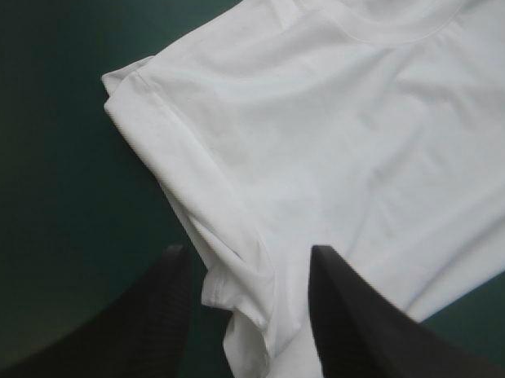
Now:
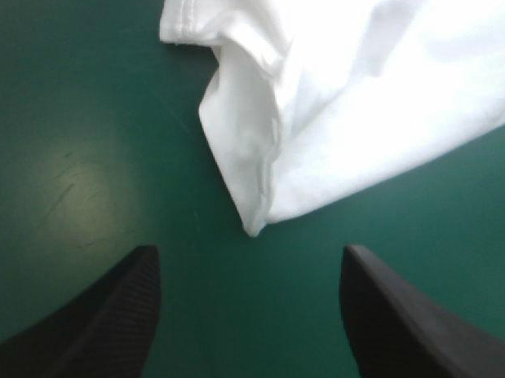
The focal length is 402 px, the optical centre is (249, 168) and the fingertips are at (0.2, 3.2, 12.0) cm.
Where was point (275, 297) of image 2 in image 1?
out of view
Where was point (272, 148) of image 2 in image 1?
[264, 367]
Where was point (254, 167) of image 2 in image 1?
[255, 377]
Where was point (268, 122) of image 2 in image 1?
[262, 352]
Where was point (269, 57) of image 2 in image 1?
[260, 321]
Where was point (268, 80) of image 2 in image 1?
[260, 332]
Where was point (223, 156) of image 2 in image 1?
[236, 370]
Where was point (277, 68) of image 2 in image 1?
[265, 327]
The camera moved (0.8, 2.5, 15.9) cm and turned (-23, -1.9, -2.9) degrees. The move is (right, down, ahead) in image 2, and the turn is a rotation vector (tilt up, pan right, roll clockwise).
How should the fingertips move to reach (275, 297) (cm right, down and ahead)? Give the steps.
In image 1: out of view, so can't triangulate
Depth: about 19.1 cm
Right of the camera = (x - centre x) * depth / focal length = (275 - 249) * 19.1 / 402 = 1.2 cm
Down from the camera = (y - centre y) * depth / focal length = (297 - 168) * 19.1 / 402 = 6.1 cm
From the fingertips = (right, down, depth) - fingertips = (1.2, 6.1, 19.1) - (0.2, 3.2, 12.0) = (1.0, 2.9, 7.1) cm
Between the fingers? no
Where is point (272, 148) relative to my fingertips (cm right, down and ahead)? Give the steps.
In image 1: (264, 367)
Lens distortion: small
Without the rotation = (264, 367) rotated by (23, 1.9, 2.9) degrees = (270, 192)
Parallax in y = 192 - 148 = 44 px
Pixels from centre = 192 - 168 = 24 px
Depth = (focal length * move down - pixels from centre * move ahead) / parallax = (402 * 2.5 - 24 * 15.9) / 44 = (1005 - 381.6) / 44 = 623.4 / 44 = 14.2 cm
Right of the camera = (x - centre x) * depth / focal length = (272 - 249) * 14.2 / 402 = 0.8 cm
Down from the camera = (y - centre y) * depth / focal length = (148 - 168) * 14.2 / 402 = -0.7 cm
From the fingertips = (right, down, depth) - fingertips = (0.8, -0.7, 14.2) - (0.2, 3.2, 12.0) = (0.6, -3.9, 2.2) cm
Between the fingers? no
